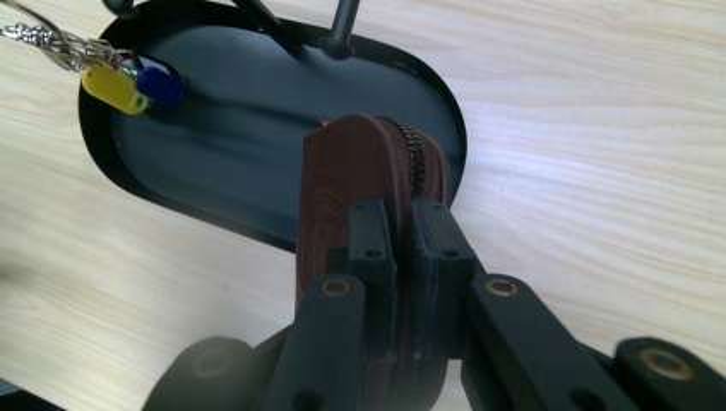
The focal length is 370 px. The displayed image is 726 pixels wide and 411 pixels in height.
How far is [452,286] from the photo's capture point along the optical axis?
77 mm

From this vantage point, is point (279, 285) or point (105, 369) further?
point (105, 369)

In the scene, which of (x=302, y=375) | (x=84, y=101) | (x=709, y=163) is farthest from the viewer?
(x=84, y=101)

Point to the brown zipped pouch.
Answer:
[360,184]

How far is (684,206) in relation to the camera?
0.238 m

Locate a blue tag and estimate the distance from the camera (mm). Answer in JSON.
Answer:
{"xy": [160, 84], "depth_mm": 262}

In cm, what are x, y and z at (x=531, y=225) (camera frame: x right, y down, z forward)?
(11.6, 1.4, 25.4)

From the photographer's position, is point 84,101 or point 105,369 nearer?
point 84,101

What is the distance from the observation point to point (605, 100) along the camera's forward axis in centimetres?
24.6

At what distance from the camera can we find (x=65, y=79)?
32.1cm

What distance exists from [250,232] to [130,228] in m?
0.108

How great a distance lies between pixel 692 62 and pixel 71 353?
518 millimetres

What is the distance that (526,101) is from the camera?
0.255 metres

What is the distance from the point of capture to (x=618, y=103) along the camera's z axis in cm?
24.5

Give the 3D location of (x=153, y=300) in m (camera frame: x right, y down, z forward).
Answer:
(-0.172, 0.079, 0.304)

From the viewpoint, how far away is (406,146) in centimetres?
13.6

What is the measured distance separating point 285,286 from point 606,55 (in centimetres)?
27.7

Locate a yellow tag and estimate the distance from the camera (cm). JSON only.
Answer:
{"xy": [115, 91], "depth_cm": 24.0}

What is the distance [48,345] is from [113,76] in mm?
251

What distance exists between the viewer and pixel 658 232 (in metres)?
0.241
